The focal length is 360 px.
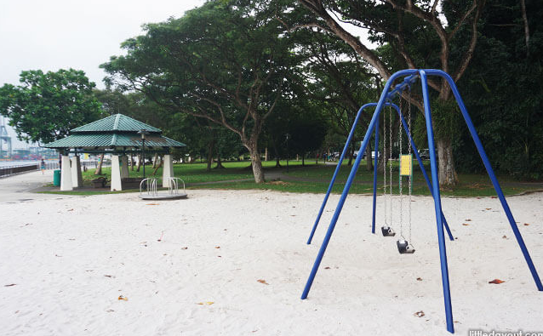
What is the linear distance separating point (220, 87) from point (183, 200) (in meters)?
10.0

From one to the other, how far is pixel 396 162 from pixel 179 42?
27.2m

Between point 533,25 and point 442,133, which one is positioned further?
point 533,25

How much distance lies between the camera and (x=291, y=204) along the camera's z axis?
12.8m

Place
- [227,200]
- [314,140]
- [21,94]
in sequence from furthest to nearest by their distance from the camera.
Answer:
[314,140] → [21,94] → [227,200]

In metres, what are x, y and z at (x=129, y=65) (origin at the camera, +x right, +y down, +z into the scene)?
(-7.46, -5.37, 18.76)

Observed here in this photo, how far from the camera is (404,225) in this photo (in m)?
8.74

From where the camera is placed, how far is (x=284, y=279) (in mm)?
5245

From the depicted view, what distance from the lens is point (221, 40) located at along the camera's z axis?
18252 millimetres

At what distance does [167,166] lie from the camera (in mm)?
21193

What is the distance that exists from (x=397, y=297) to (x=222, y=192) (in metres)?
13.3

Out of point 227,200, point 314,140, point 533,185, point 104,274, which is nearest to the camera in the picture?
point 104,274

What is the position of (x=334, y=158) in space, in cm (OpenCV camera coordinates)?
(1155, -171, 6551)

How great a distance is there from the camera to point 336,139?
6012 centimetres

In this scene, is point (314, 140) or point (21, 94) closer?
point (21, 94)

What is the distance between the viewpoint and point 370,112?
3033cm

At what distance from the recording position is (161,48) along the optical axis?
18.0m

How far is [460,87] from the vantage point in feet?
76.6

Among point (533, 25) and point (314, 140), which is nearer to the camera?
point (533, 25)

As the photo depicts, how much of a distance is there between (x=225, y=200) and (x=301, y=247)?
7.77m

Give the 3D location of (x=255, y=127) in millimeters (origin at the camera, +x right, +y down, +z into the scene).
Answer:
(-938, -2431, 21297)

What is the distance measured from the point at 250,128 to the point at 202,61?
10707 mm

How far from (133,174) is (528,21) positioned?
33975 millimetres
